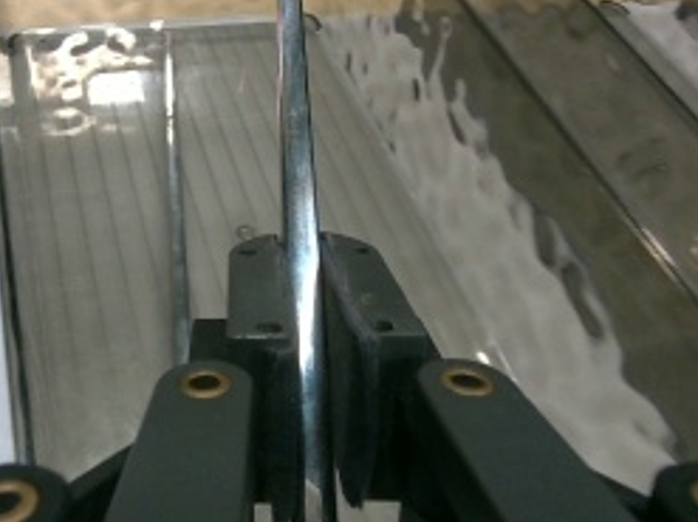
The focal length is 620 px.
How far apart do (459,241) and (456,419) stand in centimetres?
17.0

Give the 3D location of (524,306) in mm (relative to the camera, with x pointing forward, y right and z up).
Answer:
(209, 55, -14)

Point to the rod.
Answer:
[298,170]

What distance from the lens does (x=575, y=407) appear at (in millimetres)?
198

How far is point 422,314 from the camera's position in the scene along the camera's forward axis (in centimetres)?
22.6

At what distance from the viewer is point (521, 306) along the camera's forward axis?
21.0 cm

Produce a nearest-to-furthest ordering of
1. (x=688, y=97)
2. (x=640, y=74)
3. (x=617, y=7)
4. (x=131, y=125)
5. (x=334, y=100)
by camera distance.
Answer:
(x=640, y=74) → (x=131, y=125) → (x=334, y=100) → (x=688, y=97) → (x=617, y=7)

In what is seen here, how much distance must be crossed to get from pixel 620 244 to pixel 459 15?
9.4 centimetres

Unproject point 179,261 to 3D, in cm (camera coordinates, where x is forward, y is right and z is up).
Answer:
(21.0, -6.0, 0.0)

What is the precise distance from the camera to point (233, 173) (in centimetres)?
24.0

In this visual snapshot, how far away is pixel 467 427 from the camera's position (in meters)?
0.066

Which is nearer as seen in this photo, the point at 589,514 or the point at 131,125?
the point at 589,514

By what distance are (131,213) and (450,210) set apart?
118 mm

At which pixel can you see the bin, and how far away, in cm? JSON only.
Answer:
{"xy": [74, 244], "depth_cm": 20.2}

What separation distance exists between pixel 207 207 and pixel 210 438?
0.175 m

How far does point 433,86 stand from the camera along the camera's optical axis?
0.231m

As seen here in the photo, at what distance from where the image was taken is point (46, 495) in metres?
0.054

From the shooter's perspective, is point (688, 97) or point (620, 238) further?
point (688, 97)

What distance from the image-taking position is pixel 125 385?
0.181 metres
